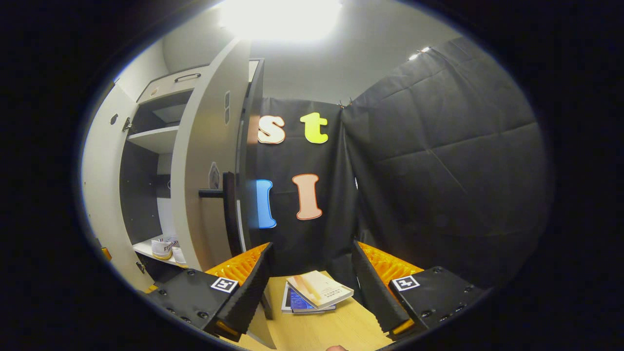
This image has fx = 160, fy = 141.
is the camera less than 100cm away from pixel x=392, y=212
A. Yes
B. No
A. Yes
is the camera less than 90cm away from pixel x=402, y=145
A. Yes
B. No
A. Yes
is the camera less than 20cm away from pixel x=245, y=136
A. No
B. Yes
A. No
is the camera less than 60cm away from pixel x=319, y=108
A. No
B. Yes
A. No
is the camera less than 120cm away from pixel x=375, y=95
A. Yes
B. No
A. Yes
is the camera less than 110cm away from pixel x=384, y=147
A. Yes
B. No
A. Yes
